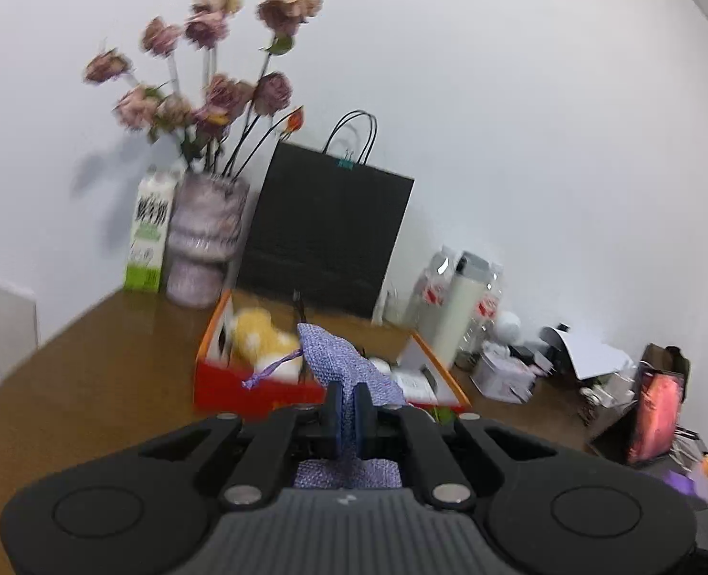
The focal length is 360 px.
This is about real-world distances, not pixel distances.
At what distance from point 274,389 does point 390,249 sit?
0.342 meters

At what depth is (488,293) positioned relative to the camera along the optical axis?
73.8 cm

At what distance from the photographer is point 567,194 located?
73.1 centimetres

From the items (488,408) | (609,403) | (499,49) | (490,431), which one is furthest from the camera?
(609,403)

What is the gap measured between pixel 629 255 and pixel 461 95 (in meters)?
0.658

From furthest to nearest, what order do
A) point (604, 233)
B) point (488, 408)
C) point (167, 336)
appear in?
point (604, 233) → point (488, 408) → point (167, 336)

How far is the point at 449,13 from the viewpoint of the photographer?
588mm

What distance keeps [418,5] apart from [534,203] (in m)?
0.515

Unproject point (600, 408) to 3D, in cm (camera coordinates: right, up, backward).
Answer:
(59.9, -28.5, -67.6)

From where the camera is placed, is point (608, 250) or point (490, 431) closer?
point (490, 431)

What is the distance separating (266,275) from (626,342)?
3.537ft

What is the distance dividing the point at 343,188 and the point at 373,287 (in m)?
0.180

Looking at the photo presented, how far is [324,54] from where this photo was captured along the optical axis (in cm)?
59.4

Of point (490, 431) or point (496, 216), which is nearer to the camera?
point (490, 431)

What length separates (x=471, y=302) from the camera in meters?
0.626

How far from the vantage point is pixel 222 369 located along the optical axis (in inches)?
13.16

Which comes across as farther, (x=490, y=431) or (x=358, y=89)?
(x=358, y=89)

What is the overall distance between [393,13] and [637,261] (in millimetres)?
925

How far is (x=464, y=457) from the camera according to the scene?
80 millimetres

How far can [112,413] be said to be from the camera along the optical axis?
0.953ft

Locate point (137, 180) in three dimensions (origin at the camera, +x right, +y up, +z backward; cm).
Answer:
(-44.4, 22.5, -61.3)

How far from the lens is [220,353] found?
412mm

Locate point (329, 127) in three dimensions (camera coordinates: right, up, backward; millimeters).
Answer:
(-47, 310, -639)
